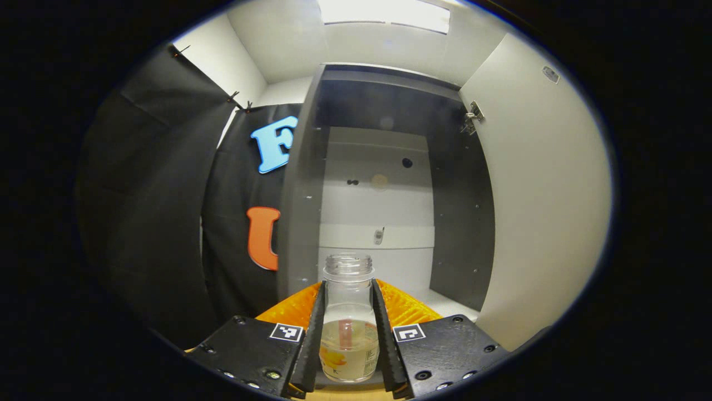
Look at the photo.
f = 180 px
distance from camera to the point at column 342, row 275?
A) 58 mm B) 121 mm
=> B
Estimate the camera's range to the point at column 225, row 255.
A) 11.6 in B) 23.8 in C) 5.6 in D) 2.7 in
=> B
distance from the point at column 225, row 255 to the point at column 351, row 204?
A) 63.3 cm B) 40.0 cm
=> A
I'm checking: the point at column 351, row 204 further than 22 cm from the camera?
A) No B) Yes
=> B
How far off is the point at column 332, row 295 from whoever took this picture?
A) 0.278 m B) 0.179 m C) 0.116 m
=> C
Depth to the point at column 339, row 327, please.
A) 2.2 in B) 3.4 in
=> B
